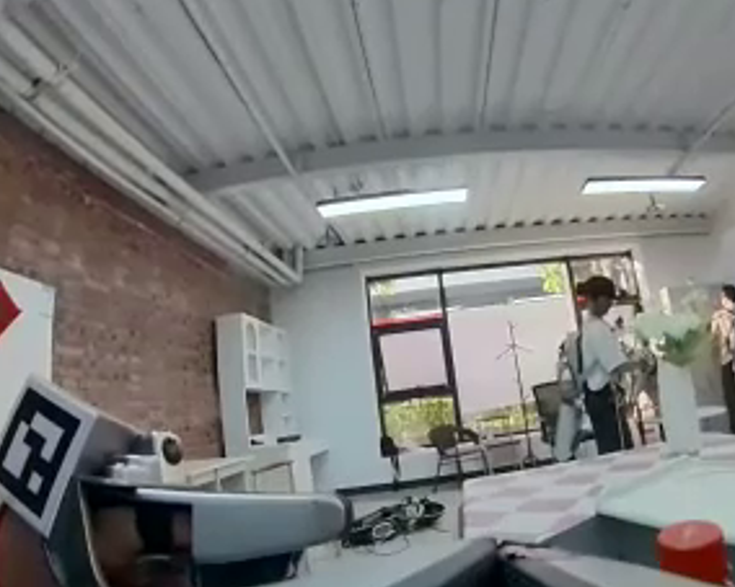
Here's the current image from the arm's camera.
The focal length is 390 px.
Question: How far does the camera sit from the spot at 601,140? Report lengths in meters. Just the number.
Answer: 2.64

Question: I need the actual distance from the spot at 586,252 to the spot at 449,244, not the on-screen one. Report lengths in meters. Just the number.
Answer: 1.68

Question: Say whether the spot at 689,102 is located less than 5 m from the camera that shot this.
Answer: Yes.

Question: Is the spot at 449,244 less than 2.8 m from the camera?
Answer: No.

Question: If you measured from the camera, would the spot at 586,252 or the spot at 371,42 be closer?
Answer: spot at 371,42

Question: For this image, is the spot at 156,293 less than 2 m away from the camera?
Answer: No.

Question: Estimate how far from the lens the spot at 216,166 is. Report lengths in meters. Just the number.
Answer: 3.23

